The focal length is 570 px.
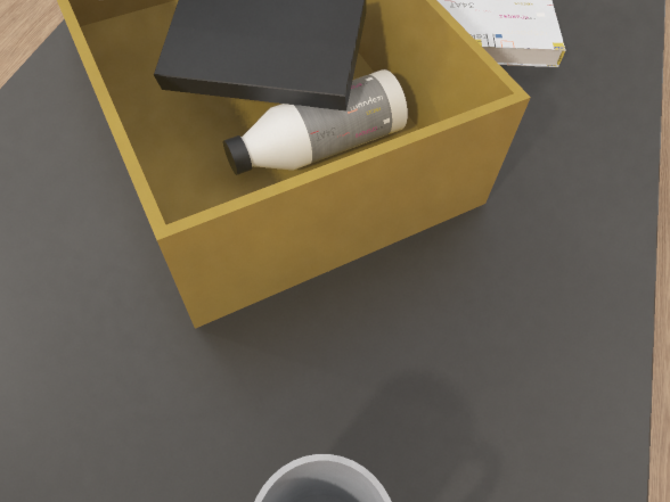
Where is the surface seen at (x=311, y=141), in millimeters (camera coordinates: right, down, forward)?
(-19, -88, 463)

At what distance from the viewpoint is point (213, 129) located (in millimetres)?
521

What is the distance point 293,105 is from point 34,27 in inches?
71.49

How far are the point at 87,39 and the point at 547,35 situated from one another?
0.464 metres

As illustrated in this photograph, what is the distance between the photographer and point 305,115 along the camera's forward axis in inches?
18.12

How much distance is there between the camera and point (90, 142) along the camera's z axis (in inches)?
20.17

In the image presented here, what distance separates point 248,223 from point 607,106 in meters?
0.397

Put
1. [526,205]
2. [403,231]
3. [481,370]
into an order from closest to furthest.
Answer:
[481,370] → [403,231] → [526,205]

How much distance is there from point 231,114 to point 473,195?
233 millimetres

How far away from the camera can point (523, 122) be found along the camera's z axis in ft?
1.776

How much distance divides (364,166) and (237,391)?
17.7 centimetres

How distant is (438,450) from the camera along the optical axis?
0.381 meters

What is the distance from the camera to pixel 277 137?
1.497ft

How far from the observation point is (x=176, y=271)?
0.352 meters

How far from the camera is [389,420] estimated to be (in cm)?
39.0

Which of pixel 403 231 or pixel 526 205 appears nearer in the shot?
pixel 403 231

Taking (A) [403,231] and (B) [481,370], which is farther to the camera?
(A) [403,231]

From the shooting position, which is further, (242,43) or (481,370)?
(242,43)

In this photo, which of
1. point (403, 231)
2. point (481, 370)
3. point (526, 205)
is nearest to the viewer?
point (481, 370)

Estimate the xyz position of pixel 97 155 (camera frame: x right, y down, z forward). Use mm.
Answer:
(-210, -85, 505)

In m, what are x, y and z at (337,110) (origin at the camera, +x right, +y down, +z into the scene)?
(0.002, -0.114, 0.467)

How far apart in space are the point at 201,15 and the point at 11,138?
0.206 meters

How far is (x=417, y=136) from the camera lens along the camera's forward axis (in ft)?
1.202
